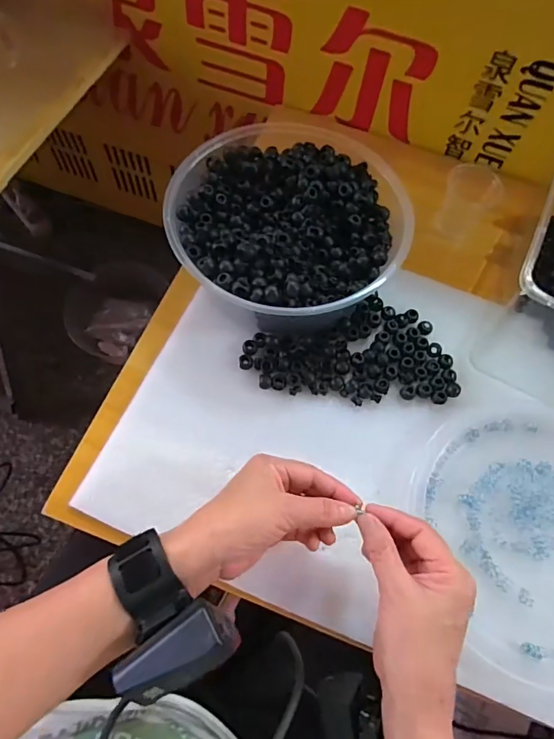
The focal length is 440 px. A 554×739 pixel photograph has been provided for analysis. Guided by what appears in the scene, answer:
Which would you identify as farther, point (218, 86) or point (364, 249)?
point (218, 86)

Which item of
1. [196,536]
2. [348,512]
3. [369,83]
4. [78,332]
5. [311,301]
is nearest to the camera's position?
[196,536]

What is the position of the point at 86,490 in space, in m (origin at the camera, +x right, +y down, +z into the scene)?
(-0.182, 0.116, 0.424)

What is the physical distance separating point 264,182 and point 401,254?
0.18 m

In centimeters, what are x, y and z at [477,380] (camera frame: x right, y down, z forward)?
(21.7, 1.2, 48.2)

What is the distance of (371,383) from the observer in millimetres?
475

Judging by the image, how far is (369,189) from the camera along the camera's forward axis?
0.49 metres

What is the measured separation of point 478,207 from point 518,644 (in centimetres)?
48.0

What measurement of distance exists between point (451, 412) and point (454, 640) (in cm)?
22.7

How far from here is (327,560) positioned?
415 millimetres

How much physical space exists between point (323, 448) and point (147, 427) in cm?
18.1

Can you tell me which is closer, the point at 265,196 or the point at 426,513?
the point at 426,513

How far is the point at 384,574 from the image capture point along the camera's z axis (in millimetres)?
325

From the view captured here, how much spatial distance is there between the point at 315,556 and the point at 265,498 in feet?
0.41

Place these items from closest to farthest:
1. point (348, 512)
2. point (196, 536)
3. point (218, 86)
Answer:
point (196, 536) < point (348, 512) < point (218, 86)

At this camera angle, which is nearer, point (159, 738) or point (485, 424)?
point (159, 738)

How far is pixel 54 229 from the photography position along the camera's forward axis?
4.391 ft

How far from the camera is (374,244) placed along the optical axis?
19.29 inches

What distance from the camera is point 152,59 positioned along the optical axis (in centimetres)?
70.1

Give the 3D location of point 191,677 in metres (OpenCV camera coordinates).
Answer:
(-0.053, 0.192, 0.278)

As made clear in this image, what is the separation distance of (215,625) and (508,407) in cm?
36.6

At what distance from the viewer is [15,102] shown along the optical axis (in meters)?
0.53

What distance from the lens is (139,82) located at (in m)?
0.76
